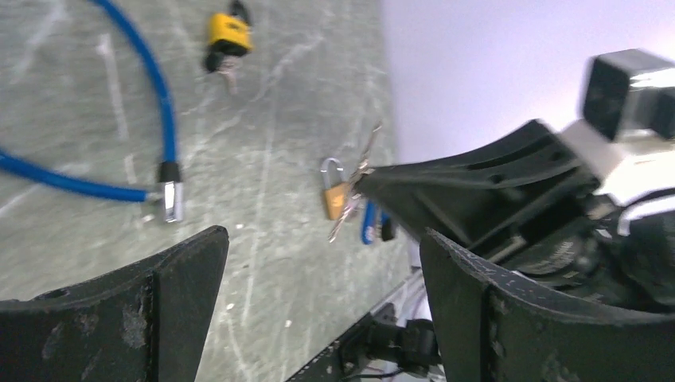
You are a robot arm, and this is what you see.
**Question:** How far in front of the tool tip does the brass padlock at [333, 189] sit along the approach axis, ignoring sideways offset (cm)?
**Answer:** 28.6 centimetres

